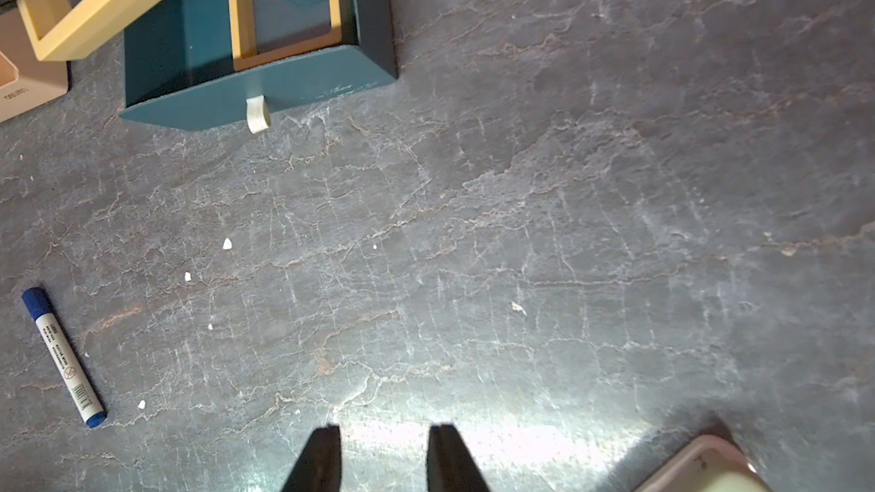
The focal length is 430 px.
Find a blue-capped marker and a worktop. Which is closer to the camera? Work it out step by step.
Blue-capped marker: at (63, 357), depth ≈ 39.6 cm
Worktop: at (636, 163), depth ≈ 23.1 cm
Comparison: 23.1 < 39.6
Closer to the camera: worktop
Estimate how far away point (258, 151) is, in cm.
33.1
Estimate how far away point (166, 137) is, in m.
0.370
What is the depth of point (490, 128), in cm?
26.2
